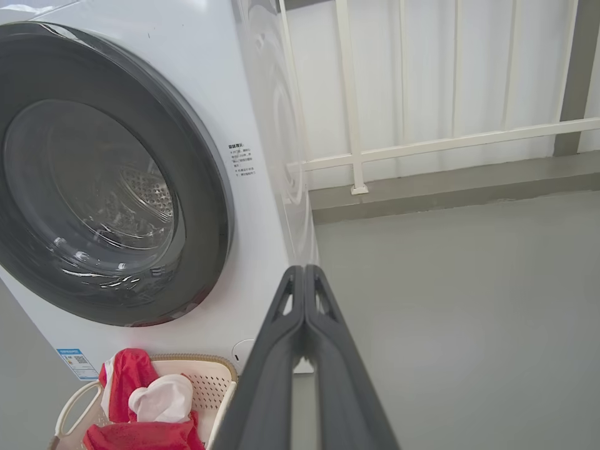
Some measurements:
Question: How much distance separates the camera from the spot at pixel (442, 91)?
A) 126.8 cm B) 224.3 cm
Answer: A

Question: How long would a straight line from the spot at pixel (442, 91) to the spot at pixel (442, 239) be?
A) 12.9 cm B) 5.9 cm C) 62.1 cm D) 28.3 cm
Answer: C

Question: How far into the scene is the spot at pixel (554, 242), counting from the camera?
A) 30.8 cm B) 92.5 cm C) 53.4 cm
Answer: B

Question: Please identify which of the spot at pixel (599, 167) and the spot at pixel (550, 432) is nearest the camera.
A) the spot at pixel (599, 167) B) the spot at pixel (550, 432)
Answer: B

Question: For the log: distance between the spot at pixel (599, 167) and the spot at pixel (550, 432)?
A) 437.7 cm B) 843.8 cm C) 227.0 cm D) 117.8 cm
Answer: D

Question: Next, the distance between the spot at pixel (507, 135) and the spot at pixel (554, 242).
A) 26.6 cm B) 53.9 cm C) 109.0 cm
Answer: B

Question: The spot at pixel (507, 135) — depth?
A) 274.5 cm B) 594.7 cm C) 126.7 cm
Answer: C

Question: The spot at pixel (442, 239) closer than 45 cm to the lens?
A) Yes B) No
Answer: B

